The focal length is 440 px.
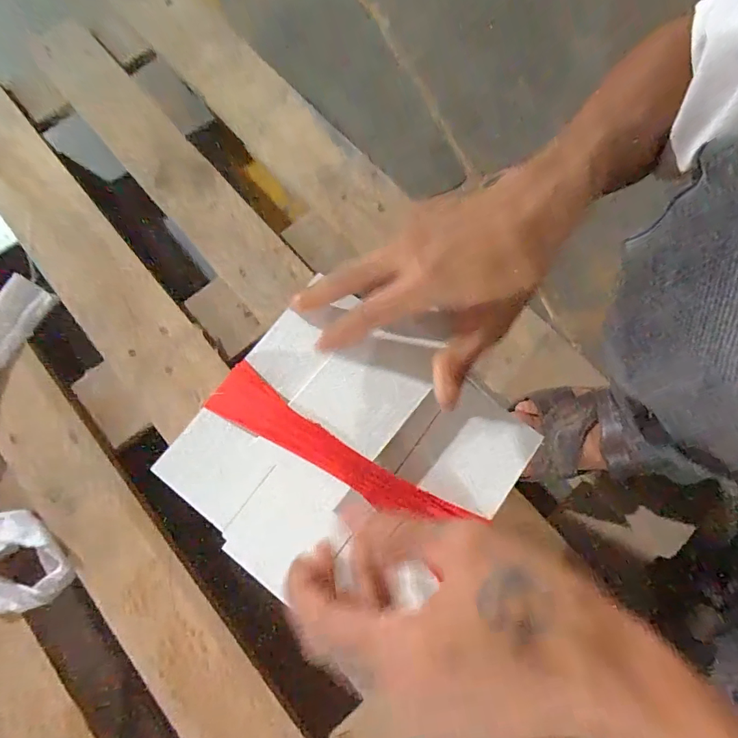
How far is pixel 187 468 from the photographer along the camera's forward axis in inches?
11.18

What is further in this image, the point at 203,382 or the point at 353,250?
the point at 353,250

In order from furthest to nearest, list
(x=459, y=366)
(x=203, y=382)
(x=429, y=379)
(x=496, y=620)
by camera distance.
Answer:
(x=203, y=382), (x=429, y=379), (x=459, y=366), (x=496, y=620)

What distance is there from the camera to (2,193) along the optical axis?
63.2cm

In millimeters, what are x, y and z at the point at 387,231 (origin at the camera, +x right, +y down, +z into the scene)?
(26, -194, 616)

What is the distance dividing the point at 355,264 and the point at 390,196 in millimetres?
402

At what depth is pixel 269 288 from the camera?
60.2 cm

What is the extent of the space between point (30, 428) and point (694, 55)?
742 millimetres

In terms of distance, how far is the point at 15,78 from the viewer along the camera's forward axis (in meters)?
0.656

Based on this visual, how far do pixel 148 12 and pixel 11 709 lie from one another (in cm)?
102.5

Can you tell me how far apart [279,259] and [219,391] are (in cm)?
35.5

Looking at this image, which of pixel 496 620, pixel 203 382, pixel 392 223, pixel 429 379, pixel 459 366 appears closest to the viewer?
pixel 496 620

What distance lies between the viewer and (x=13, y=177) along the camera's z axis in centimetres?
66.5

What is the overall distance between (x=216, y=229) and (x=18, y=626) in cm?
52.3

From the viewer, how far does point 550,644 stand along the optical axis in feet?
0.507

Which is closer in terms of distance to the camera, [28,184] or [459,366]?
[459,366]

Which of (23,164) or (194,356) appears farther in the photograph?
(23,164)

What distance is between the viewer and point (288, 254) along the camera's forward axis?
0.613 meters

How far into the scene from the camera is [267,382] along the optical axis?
0.960ft

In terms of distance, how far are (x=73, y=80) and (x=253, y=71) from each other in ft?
0.987

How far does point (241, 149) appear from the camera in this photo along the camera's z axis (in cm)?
77.6

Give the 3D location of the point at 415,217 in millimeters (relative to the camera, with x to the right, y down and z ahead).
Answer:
(66, -214, 616)

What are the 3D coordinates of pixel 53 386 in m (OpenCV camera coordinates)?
(-0.401, 0.022, 0.555)
